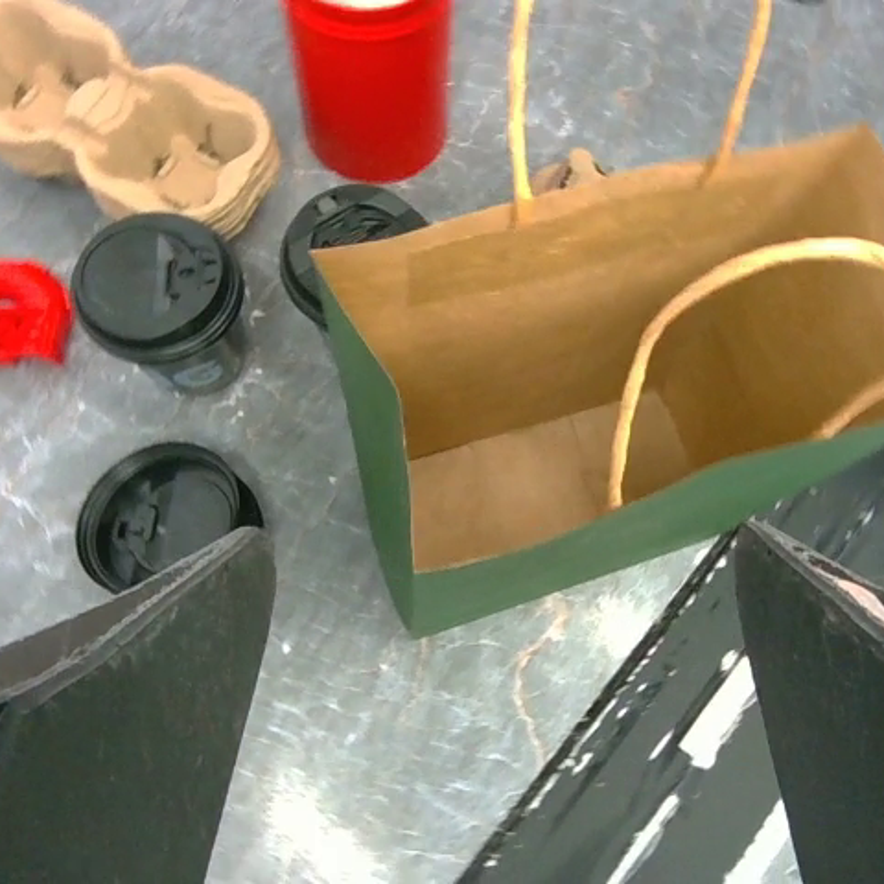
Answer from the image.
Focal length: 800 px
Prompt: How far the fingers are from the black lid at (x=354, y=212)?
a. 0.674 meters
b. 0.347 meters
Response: b.

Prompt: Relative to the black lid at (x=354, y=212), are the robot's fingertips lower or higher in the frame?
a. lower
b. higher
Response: a.

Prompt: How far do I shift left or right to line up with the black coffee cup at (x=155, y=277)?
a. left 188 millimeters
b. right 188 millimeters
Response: a.

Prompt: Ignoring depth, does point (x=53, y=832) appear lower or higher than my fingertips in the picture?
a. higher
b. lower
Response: b.

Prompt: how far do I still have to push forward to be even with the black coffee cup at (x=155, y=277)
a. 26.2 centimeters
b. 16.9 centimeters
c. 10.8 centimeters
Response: a.

